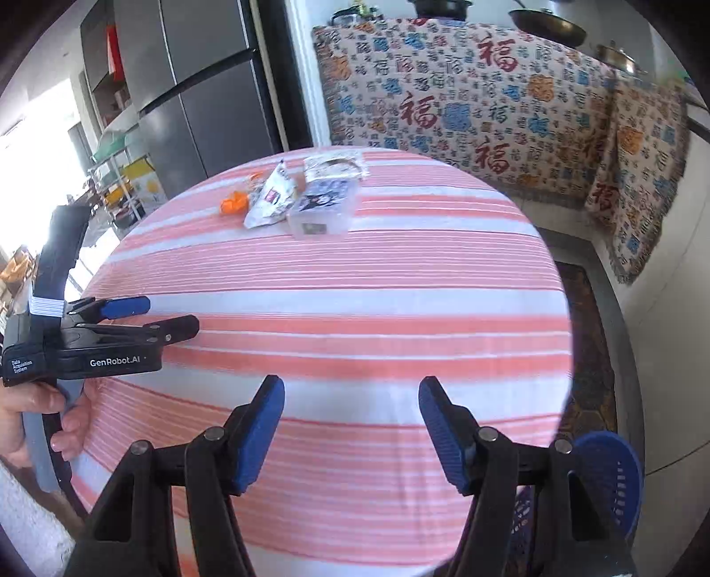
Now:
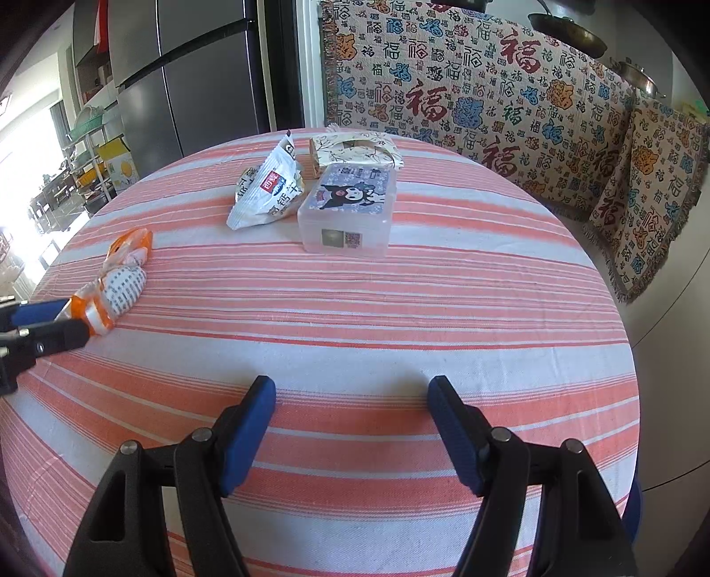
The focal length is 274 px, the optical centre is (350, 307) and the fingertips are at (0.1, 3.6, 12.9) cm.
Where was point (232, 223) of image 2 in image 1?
[247, 224]
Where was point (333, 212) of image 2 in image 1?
[307, 212]
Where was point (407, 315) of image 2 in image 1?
[352, 271]
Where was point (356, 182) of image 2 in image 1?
[327, 191]
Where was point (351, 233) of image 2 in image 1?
[320, 224]
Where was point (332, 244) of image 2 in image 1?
[310, 233]
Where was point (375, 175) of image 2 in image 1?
[342, 184]
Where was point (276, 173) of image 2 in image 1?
[273, 190]
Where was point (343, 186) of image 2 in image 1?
[318, 195]
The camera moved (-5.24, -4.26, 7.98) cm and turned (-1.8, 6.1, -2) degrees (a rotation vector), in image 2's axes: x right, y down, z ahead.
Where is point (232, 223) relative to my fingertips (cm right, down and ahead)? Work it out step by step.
Same point in image 1: (247, 224)
Lens distortion: too large to triangulate
Estimated depth: about 17.7 cm
Right of the camera: about -8.5 cm
Down from the camera: about -6.1 cm
Offset = (right, down, depth) - fingertips = (-8.5, -6.1, 17.7) - (0.1, 3.6, 12.9) = (-8.6, -9.7, 4.8) cm
Would the fingertips close on that exact spot? no
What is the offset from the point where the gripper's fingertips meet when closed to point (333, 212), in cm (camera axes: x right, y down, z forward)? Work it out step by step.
Same point in image 1: (307, 212)
Lens distortion: small
With the camera's turn undone = (307, 212) rotated by (1.8, -6.1, 2) degrees = (279, 198)
Disparity in x = 279 - 333 = -54 px
Pixels from centre = 279 - 350 = -71 px
Depth = (focal length * move right - pixels from centre * move ahead) / disparity = (274 * (-5.24) - (-71) * 7.98) / (-54) = (-1435.76 - (-566.58)) / (-54) = -869.18 / (-54) = 16.1 cm
Right of the camera: about -1.1 cm
Down from the camera: about -5.9 cm
Offset = (right, down, depth) - fingertips = (-1.1, -5.9, 16.1) - (0.1, 3.6, 12.9) = (-1.2, -9.5, 3.2) cm
Would the fingertips close on that exact spot? no
